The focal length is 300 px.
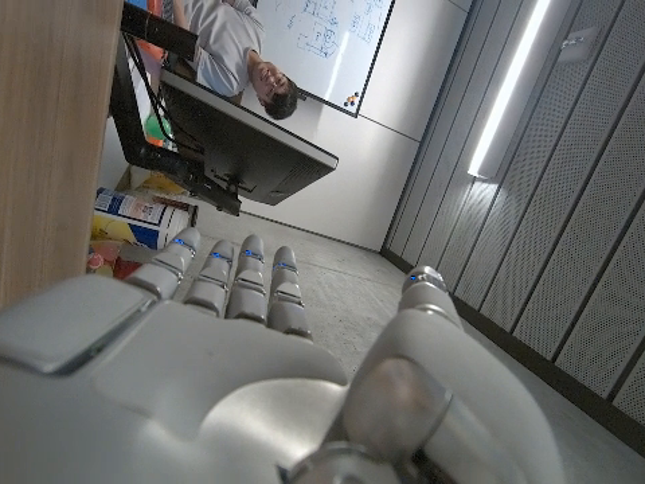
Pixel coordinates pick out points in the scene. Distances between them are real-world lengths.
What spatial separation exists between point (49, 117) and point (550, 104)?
1922mm

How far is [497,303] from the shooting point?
152.0 centimetres

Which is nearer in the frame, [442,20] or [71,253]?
[71,253]

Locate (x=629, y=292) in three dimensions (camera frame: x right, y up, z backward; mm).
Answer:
(1073, -165, -1089)

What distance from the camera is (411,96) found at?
7.417 ft

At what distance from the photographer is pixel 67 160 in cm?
29.8

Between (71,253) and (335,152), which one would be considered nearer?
(71,253)

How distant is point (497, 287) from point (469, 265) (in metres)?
0.21

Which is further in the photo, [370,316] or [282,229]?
[282,229]

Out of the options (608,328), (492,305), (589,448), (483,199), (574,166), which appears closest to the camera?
(589,448)

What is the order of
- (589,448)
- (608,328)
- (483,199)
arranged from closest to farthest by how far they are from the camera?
(589,448) < (608,328) < (483,199)

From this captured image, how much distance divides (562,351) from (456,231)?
80.3 cm

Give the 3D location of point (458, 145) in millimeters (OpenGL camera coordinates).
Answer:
(893, 582, -2019)

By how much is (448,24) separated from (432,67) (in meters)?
0.27

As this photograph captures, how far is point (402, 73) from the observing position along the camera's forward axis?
2197 mm

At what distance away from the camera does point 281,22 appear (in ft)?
5.69

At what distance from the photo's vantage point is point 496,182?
1688 mm

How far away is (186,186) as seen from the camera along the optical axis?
0.66 m

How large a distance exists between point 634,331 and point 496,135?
3.302 ft

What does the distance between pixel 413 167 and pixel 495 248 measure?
1.01m

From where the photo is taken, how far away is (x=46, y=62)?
0.23 metres

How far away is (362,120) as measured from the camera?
7.272 ft

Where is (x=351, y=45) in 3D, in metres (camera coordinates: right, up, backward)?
(0.172, 1.111, -1.860)
